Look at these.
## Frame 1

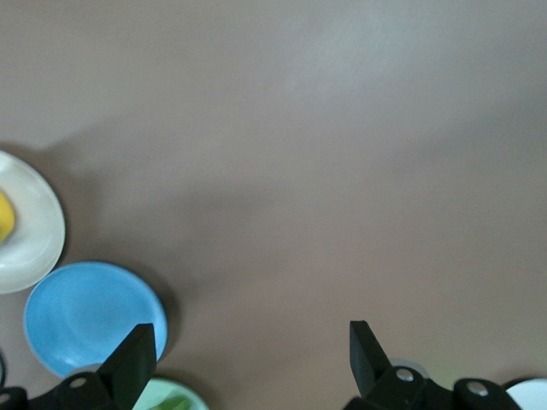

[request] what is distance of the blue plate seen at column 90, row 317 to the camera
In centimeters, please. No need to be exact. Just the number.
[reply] 47
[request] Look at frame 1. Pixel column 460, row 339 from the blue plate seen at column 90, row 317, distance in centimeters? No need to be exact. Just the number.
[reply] 56
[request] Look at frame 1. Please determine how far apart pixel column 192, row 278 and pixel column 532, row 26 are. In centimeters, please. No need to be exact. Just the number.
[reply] 55
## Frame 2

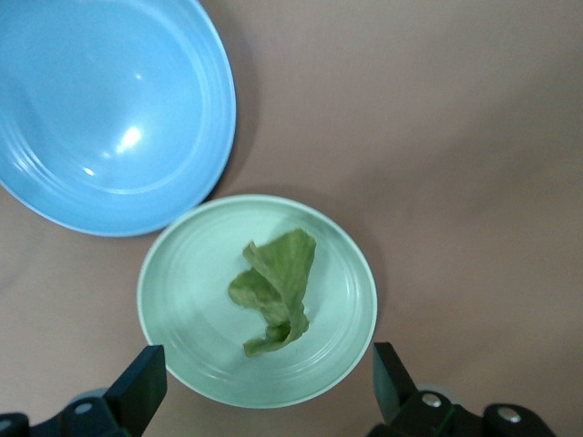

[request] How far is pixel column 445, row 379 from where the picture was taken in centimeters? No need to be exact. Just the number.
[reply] 32
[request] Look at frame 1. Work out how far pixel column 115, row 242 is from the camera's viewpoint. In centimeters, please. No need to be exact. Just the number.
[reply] 46
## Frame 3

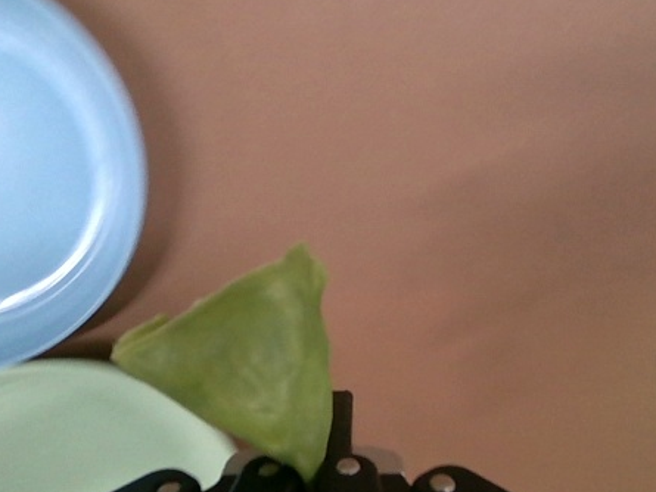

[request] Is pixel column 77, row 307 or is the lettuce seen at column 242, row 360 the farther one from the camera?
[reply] pixel column 77, row 307
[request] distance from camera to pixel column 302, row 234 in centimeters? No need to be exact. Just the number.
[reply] 30
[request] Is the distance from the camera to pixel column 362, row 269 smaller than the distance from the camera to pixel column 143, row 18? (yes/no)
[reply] No.
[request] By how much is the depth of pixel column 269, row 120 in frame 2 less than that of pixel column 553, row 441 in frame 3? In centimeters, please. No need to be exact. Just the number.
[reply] 9
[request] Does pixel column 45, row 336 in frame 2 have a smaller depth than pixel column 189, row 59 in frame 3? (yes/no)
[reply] No.
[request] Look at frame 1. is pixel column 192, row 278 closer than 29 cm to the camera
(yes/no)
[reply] No.
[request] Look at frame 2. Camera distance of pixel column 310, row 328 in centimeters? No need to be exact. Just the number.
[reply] 30
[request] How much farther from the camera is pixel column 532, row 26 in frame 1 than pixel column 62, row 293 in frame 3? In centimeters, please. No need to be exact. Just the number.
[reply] 13
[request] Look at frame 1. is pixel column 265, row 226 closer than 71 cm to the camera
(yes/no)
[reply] Yes.
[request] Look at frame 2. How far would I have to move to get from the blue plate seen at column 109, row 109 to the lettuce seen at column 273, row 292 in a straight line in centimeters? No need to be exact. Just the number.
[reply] 18
